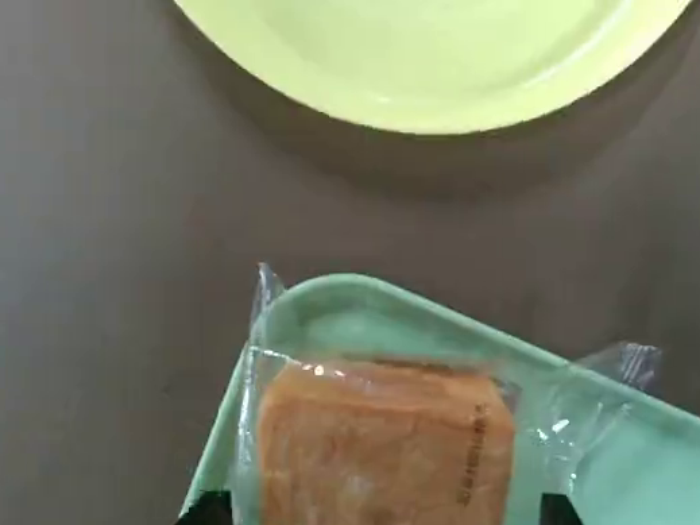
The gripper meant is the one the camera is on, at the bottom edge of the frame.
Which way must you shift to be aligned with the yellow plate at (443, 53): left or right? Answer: Right, judging by the image.
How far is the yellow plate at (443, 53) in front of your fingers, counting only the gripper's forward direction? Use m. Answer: 0.024 m forward.
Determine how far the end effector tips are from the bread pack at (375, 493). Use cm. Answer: About 1.3 cm from the bread pack at (375, 493).
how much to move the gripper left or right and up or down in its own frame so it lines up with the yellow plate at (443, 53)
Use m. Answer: It's 0.016 m right and 0.135 m up.
